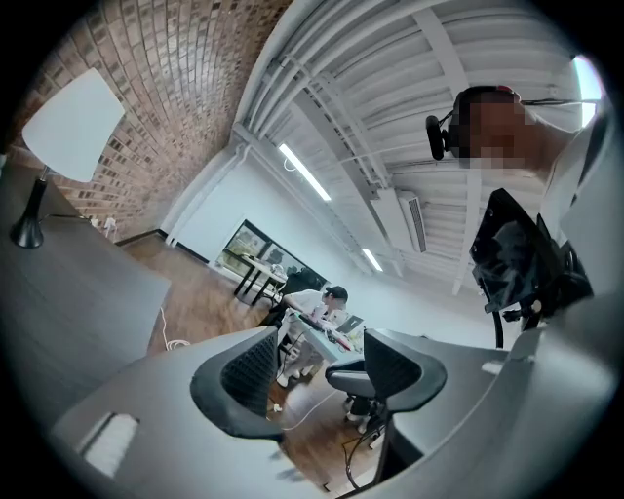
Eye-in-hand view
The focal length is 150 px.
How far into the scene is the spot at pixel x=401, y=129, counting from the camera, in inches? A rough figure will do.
51 in.
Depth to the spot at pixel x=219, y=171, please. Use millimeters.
2369 mm.
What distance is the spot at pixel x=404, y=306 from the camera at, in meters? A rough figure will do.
3.61 m.
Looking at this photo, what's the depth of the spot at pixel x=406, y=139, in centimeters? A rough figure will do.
136 cm.
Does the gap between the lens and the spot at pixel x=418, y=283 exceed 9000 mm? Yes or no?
No.
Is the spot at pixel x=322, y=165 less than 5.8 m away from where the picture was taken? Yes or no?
Yes.
